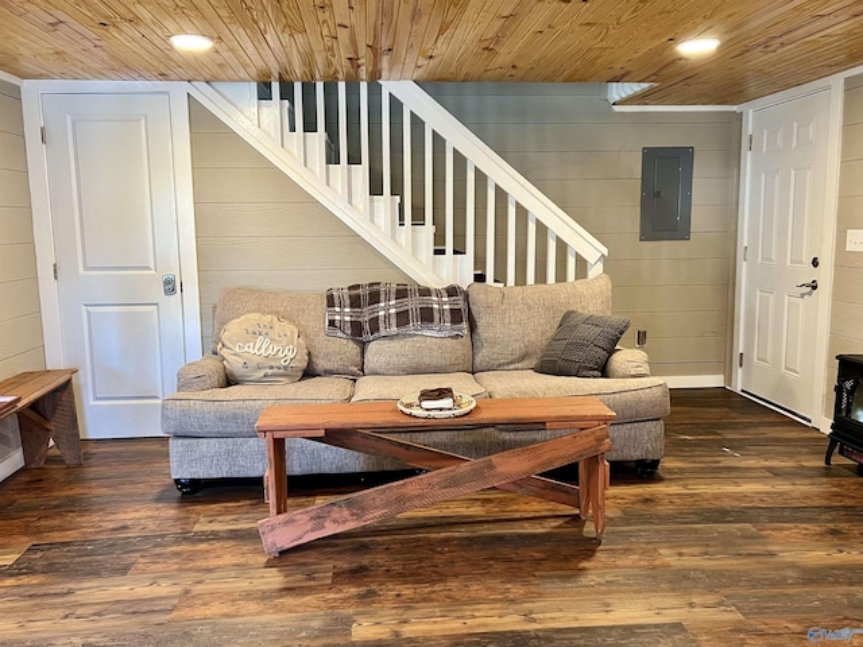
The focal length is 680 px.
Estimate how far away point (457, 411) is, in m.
2.61
